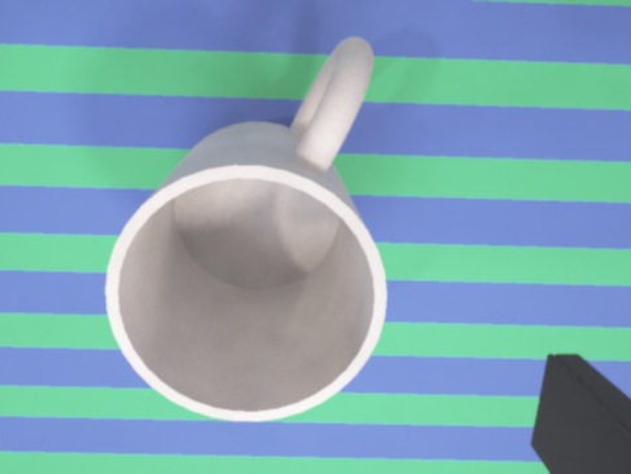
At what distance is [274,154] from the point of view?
14.6 cm

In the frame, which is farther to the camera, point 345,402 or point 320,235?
point 345,402

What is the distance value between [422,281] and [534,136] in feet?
0.24

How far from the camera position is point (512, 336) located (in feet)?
0.81

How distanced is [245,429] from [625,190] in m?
0.20

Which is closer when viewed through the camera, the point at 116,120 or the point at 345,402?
the point at 116,120

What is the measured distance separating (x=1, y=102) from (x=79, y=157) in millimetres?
34

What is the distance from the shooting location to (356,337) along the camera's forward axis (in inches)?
5.98

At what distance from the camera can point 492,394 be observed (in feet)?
0.84

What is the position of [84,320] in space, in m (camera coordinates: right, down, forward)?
(-0.101, 0.037, 0.231)

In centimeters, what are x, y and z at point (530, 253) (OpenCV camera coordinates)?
(9.1, 0.7, 23.5)

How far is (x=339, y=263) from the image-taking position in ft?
0.65

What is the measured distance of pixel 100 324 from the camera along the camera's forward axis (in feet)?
0.76

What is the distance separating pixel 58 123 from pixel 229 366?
0.12 m

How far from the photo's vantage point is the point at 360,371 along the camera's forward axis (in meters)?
0.25

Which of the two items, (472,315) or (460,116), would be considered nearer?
(460,116)

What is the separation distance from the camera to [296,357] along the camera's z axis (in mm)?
171

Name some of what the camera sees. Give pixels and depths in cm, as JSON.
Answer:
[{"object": "mug", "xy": [255, 263], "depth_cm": 22.4}]
